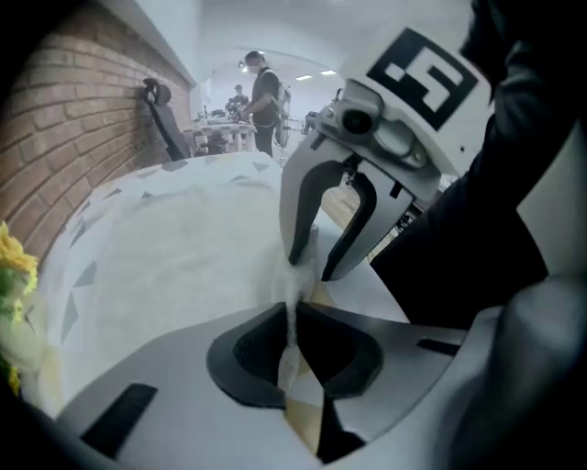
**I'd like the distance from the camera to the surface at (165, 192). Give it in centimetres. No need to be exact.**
21 centimetres.

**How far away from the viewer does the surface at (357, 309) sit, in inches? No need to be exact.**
5 inches.

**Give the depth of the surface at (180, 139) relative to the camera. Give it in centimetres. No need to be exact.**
66 centimetres.

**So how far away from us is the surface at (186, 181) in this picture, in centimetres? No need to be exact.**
24 centimetres.

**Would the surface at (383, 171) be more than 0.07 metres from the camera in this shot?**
Yes.

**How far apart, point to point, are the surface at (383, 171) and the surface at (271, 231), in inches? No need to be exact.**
5 inches.

